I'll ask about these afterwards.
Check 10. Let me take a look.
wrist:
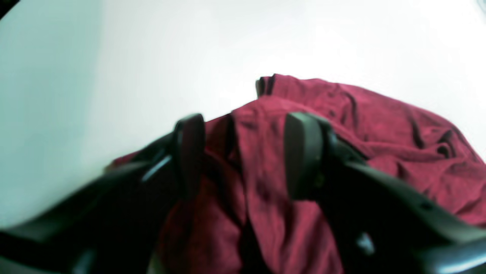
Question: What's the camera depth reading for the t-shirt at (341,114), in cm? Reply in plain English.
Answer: 20.7 centimeters or so.

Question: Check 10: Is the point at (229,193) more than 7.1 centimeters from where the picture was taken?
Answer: yes

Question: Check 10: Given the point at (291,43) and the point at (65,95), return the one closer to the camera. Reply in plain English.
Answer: The point at (65,95), I think.

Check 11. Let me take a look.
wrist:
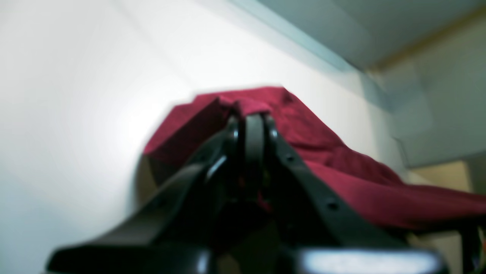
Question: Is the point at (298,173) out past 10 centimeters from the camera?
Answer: no

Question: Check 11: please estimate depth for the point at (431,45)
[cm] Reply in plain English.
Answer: Around 64.3 centimeters.

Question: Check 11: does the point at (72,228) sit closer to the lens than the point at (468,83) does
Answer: yes

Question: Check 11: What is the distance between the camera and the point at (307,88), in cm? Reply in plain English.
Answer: Depth: 50.9 centimeters.

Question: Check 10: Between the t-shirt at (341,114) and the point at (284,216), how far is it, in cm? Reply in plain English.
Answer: My estimate is 11.6 centimeters.

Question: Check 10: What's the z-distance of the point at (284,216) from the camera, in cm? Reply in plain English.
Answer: That's 17.1 centimeters.

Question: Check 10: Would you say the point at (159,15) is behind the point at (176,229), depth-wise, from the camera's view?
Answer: yes

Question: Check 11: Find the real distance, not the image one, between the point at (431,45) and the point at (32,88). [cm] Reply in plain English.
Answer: 95.4 centimeters

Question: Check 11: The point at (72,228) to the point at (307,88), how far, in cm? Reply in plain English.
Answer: I'd say 49.5 centimeters.

